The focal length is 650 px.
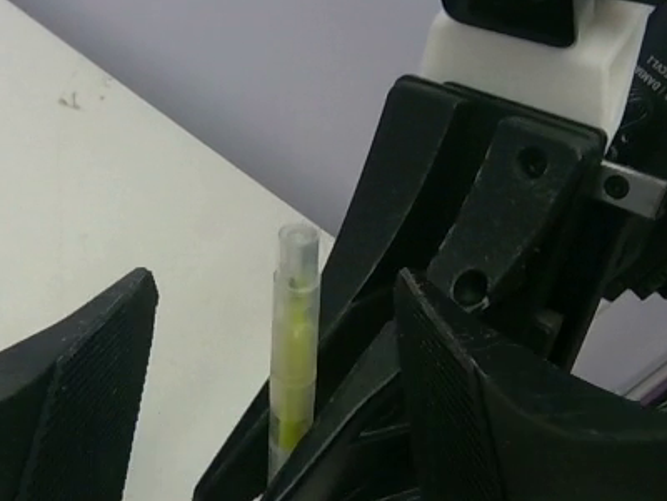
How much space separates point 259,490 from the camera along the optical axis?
0.159 m

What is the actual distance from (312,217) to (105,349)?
2.443 ft

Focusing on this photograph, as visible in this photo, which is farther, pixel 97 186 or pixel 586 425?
pixel 97 186

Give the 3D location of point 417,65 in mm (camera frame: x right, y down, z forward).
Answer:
(94, -208, 725)

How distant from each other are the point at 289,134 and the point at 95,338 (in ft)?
2.377

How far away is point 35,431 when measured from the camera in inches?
3.17

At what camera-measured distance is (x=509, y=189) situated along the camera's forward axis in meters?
0.162

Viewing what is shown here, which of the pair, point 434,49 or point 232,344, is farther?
point 232,344

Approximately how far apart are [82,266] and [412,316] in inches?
20.01

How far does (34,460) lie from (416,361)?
68mm

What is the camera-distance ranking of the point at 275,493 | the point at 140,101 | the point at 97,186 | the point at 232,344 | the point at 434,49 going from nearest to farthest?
the point at 275,493, the point at 434,49, the point at 232,344, the point at 97,186, the point at 140,101

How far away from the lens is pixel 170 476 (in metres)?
0.483

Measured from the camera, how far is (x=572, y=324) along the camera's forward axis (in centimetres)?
18.5

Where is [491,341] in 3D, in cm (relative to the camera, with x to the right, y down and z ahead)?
(2.4, 1.4, 10.3)

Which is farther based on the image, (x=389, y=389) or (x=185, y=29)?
(x=185, y=29)

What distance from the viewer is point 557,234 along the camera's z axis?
0.169 metres

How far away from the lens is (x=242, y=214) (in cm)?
74.5

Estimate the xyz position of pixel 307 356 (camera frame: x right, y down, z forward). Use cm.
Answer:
(-0.6, 2.4, 14.9)

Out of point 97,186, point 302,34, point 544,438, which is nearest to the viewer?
point 544,438

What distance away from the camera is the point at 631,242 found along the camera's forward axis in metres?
0.188

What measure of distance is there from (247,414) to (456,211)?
0.254 ft

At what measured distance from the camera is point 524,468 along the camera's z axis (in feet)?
0.218

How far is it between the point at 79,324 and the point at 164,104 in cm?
78.5
